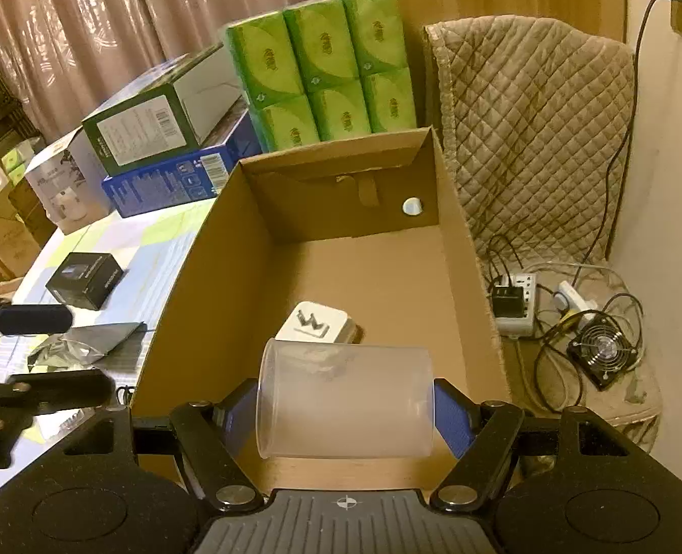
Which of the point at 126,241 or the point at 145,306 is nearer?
the point at 145,306

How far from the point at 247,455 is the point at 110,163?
0.55 meters

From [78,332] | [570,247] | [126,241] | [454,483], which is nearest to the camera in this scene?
[454,483]

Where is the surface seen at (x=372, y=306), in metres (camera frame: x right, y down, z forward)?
(0.031, 0.030, 0.381)

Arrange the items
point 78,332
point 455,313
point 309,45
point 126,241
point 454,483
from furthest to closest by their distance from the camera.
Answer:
point 126,241 → point 309,45 → point 78,332 → point 455,313 → point 454,483

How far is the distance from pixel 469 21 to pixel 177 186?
1.834ft

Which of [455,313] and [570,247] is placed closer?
[455,313]

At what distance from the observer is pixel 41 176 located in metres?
0.57

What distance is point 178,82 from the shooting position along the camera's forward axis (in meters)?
0.47

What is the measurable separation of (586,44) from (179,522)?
0.76 meters

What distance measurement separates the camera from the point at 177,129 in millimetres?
513

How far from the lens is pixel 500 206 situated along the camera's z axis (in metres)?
0.70

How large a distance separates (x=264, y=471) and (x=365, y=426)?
200mm

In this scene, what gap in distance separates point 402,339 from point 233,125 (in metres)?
0.46

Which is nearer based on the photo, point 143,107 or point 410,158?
point 410,158

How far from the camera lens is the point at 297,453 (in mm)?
125

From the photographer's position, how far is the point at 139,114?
490 millimetres

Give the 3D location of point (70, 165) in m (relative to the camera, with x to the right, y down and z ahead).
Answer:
(-0.520, -0.223, 0.574)

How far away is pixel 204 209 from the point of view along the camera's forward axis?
58.6 cm

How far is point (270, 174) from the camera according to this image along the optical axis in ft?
1.31

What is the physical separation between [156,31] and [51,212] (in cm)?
102.8

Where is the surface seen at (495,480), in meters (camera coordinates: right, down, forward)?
(0.029, 0.038, 0.059)

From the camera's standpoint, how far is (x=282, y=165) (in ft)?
1.28
